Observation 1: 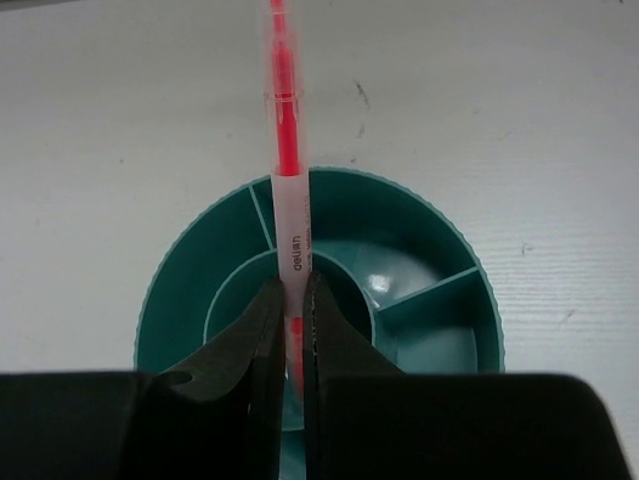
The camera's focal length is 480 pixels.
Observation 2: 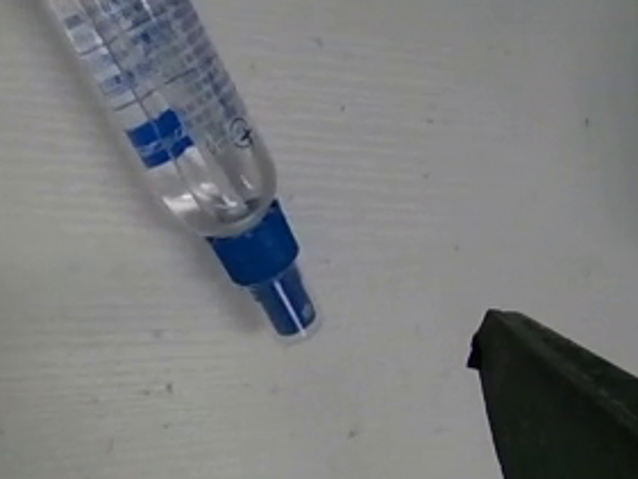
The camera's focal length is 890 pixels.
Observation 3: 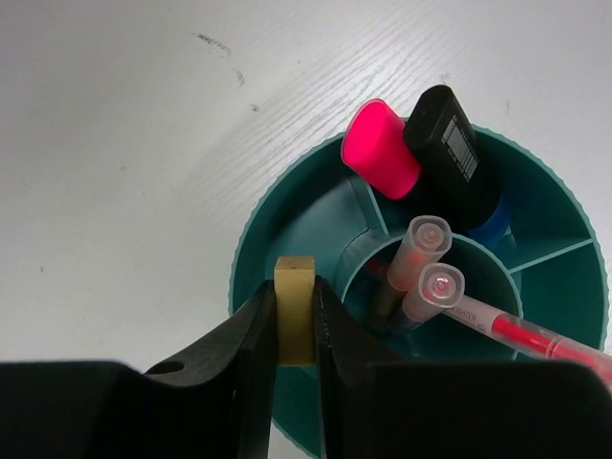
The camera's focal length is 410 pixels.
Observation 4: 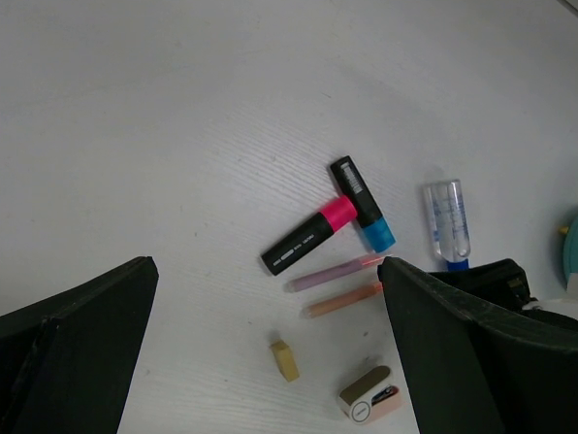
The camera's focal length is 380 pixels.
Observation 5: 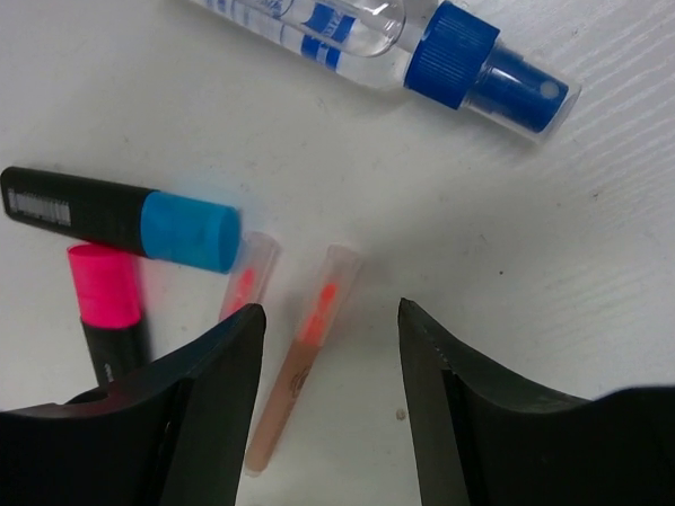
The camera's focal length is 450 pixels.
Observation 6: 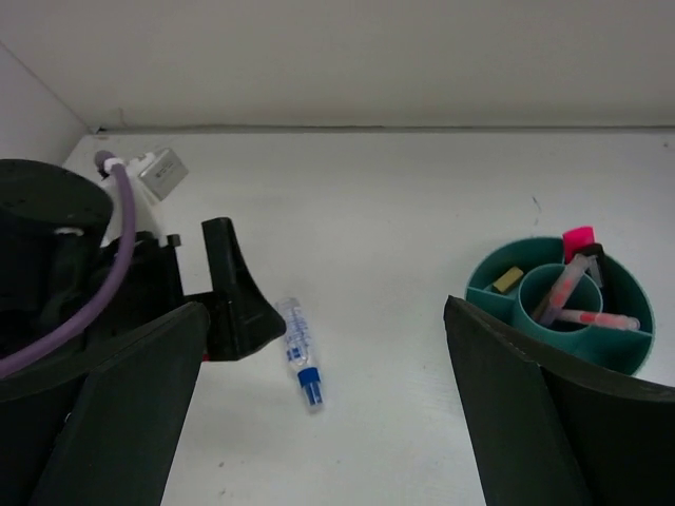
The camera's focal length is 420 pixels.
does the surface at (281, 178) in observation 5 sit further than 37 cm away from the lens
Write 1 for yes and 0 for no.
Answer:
0
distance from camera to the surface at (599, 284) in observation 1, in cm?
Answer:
Its depth is about 25.9 cm.
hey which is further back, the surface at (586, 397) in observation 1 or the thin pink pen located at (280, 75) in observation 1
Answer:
the thin pink pen located at (280, 75) in observation 1
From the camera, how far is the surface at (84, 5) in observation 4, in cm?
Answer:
About 31.5 cm from the camera.
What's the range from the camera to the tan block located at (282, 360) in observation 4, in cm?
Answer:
Depth: 35.1 cm.
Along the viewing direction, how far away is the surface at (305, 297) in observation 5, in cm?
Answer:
I'd say 17.1 cm.
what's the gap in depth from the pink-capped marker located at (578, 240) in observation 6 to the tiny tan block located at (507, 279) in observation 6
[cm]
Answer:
My estimate is 6.1 cm.
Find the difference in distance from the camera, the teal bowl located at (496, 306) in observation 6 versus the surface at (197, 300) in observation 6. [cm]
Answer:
The teal bowl located at (496, 306) in observation 6 is farther by 8.5 cm.
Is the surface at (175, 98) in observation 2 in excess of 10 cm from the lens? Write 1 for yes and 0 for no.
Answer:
1
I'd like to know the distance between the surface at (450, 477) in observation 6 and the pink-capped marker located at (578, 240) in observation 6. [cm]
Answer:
Somewhere around 24.7 cm.
